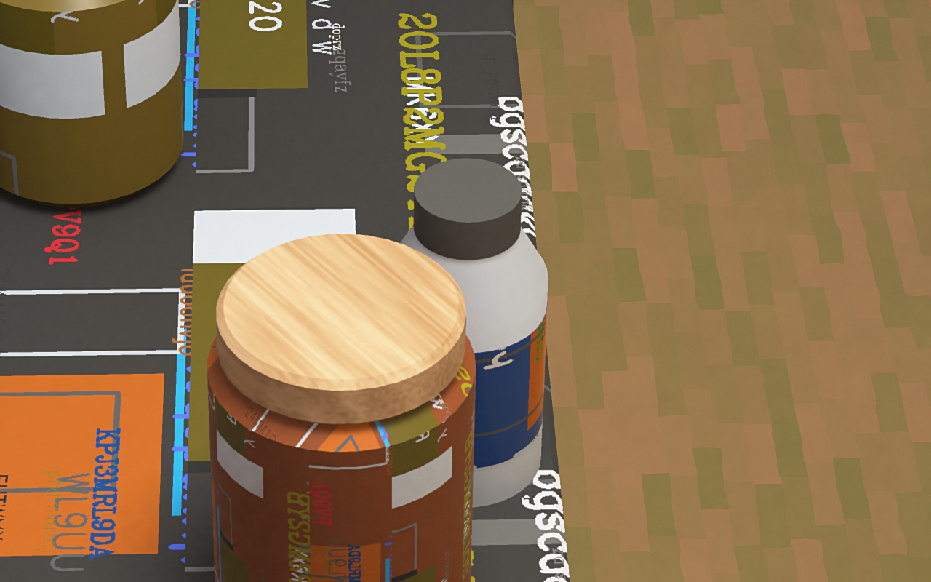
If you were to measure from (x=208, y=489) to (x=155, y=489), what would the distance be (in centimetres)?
1.5

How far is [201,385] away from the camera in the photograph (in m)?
1.06

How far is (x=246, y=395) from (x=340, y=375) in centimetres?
2.9

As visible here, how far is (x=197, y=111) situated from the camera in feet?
3.84

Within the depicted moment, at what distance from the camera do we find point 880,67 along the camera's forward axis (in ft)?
8.37

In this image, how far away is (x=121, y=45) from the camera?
108.8 cm

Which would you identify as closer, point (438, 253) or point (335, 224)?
point (438, 253)

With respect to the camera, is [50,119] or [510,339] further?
[50,119]

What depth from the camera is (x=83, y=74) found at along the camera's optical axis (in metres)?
1.09

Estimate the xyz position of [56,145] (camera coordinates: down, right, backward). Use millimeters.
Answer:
(-46, -129, -1105)

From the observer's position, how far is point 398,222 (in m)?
1.12

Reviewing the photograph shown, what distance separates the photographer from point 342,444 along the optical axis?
0.90 metres

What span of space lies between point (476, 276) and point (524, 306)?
0.057 feet

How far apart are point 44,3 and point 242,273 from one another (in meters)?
0.18

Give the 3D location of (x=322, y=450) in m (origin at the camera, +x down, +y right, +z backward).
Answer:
(0.041, -0.037, -0.900)

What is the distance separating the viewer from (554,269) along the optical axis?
2356mm

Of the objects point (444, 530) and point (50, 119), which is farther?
point (50, 119)

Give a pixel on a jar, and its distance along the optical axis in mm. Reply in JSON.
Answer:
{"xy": [342, 417], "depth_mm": 896}
